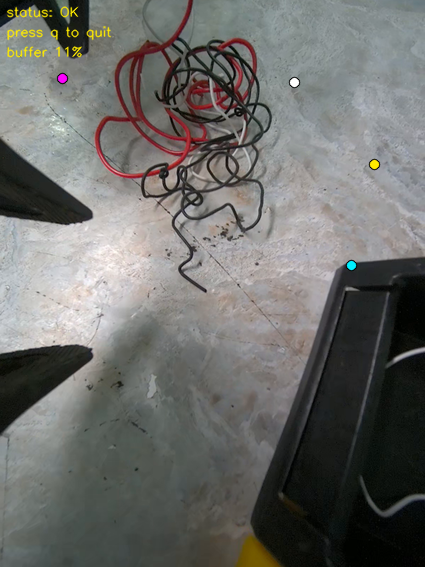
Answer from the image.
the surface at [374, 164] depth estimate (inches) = 8
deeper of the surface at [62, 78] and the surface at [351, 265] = surface at [62, 78]
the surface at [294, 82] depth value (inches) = 9
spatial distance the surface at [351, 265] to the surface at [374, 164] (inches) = 5
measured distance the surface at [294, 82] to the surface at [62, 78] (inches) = 8
